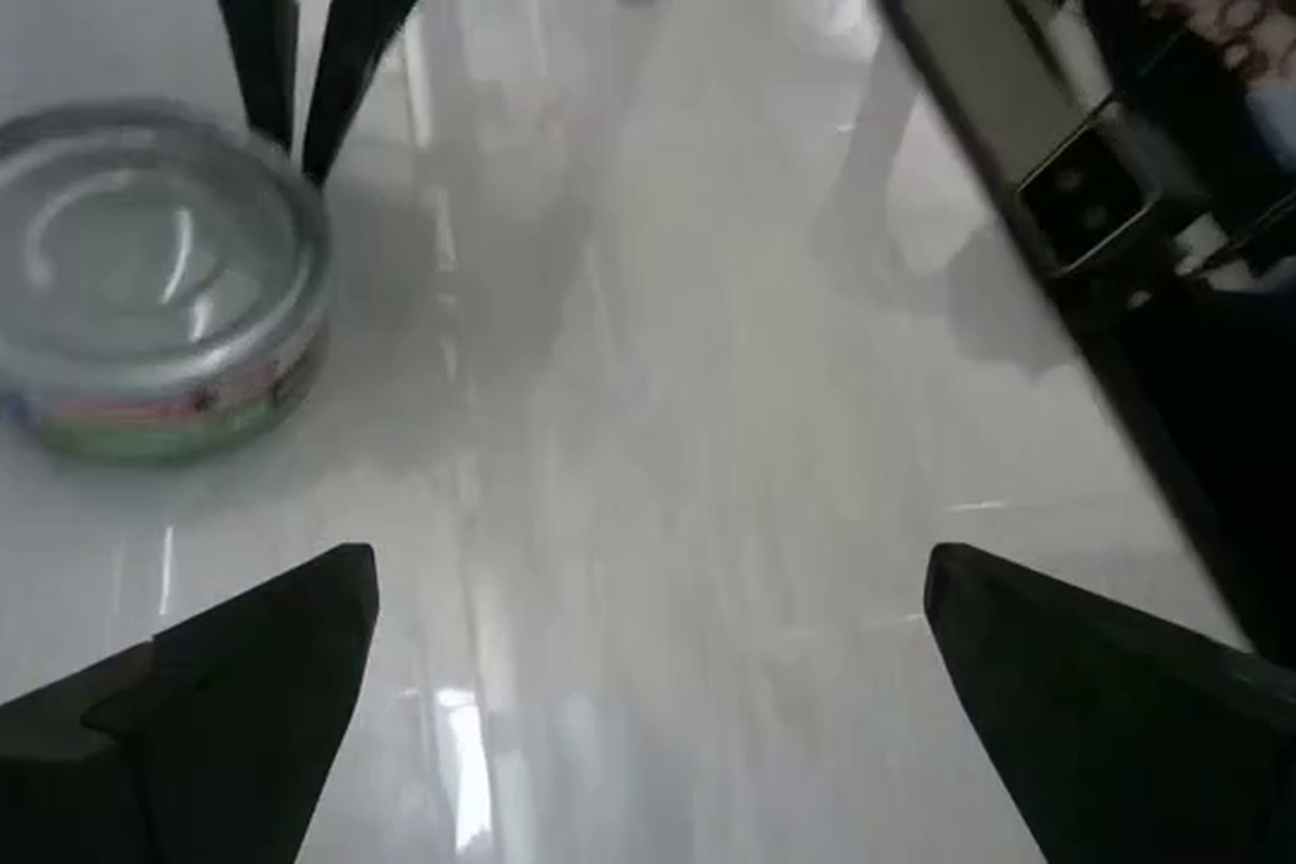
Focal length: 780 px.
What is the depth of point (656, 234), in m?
0.263
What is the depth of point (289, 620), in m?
0.081
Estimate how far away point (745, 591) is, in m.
0.206
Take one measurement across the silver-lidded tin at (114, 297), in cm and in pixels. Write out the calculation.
Actual size: about 8.4 cm
Endpoints: (114, 104), (114, 457)
Apparent size = 457 - 104 = 353 px
